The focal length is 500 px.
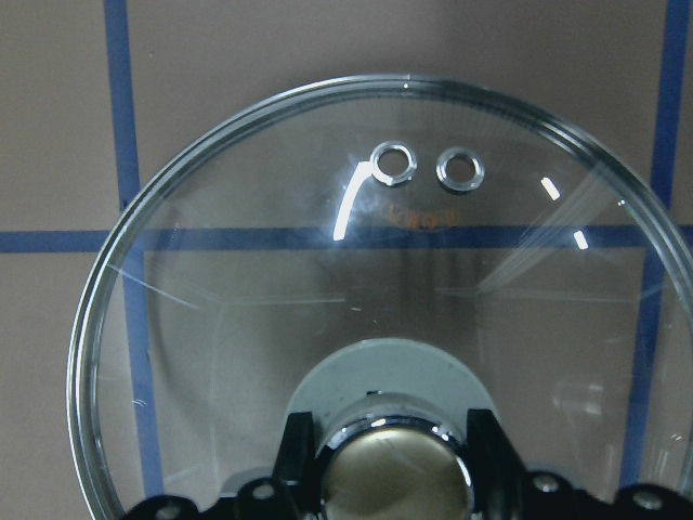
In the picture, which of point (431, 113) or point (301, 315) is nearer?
point (431, 113)

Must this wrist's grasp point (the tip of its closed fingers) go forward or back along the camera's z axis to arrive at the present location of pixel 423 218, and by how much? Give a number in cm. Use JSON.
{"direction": "forward", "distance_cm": 5.9}

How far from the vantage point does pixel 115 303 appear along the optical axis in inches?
9.09

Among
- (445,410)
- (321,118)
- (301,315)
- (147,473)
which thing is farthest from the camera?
(147,473)

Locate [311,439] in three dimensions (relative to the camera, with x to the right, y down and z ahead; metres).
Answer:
(-0.011, 0.052, 0.143)

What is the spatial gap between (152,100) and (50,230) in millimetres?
77

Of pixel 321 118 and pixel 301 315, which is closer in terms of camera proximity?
pixel 321 118

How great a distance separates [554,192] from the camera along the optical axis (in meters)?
0.217

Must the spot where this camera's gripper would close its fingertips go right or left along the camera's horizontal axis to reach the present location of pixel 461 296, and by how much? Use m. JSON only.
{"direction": "right", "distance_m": 0.038}

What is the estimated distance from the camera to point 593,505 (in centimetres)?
10.9

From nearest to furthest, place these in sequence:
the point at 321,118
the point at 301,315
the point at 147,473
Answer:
the point at 321,118, the point at 301,315, the point at 147,473

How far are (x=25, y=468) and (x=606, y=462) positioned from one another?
0.956 ft

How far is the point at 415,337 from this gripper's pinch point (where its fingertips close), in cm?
7.7

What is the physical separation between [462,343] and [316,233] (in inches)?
3.37

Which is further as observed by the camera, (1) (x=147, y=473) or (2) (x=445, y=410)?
(1) (x=147, y=473)

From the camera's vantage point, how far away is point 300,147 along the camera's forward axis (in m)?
0.213

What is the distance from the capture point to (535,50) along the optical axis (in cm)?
21.2

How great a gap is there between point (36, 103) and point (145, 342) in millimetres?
117

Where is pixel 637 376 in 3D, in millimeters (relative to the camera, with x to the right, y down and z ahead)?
(136, 56, 238)

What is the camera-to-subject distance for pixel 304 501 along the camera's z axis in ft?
0.414

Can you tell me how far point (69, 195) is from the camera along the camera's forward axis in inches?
8.90

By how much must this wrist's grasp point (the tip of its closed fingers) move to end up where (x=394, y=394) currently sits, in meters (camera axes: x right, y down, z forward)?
(0.001, -0.019, -0.016)

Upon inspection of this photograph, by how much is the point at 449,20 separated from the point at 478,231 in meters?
0.090

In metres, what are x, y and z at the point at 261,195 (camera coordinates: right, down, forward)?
(-0.039, -0.028, 0.219)

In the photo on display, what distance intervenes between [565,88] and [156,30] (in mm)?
176

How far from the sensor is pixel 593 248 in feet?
0.732

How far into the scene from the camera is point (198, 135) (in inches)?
8.69
